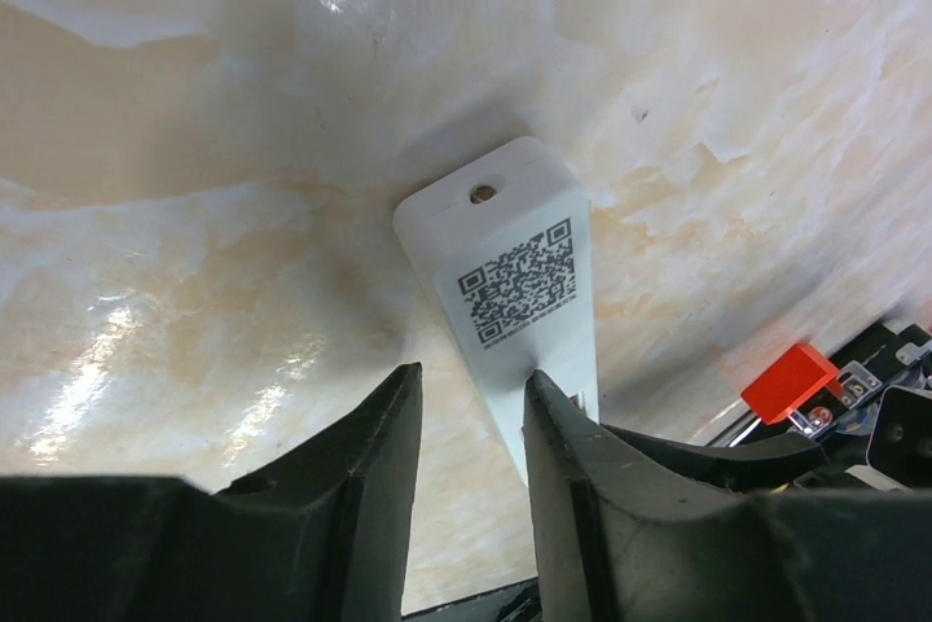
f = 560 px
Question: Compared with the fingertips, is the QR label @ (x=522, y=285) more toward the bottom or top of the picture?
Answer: top

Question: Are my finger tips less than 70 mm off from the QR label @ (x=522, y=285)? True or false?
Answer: true

